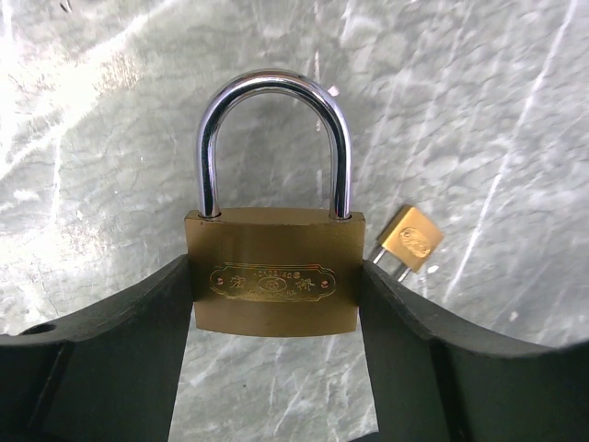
Question: What's the camera's distance to the spot at pixel column 573, row 408 in m? Just the number.
Answer: 0.039

Question: I need to know: is the spot at pixel column 404, row 126 nearer the camera than the spot at pixel column 14, row 170 is?
Answer: No.

Question: Estimate depth: the spot at pixel column 86, row 248. Give it in m. Just the number.
Answer: 0.177

Question: If you measured straight from the spot at pixel column 167, row 183 to the spot at pixel column 14, row 170 with a ruler, what would you get in m? Just the number.
Answer: 0.065

Question: Can you tell me which is farther away, the spot at pixel column 167, row 183 or the spot at pixel column 555, row 363?
Answer: spot at pixel column 167, row 183

Question: what is distance of the spot at pixel column 267, row 254 to the camera
Give it in m. Just the number.
Answer: 0.132

